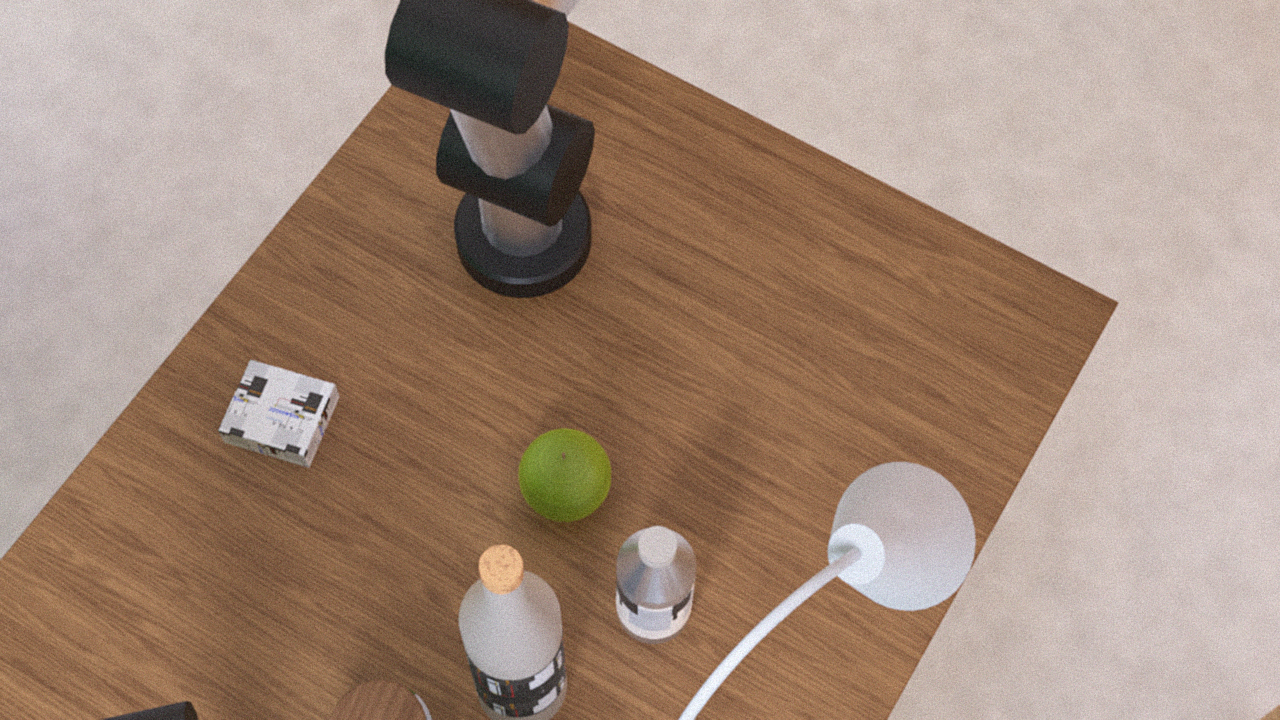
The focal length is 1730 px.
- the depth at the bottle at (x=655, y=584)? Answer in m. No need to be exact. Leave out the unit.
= 1.4
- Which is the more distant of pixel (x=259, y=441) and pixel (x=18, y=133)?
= pixel (x=18, y=133)
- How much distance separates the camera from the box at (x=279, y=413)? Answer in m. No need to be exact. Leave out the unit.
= 1.5
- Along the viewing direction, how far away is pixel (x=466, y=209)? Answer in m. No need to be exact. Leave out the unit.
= 1.6
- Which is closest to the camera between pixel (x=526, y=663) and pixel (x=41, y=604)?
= pixel (x=526, y=663)
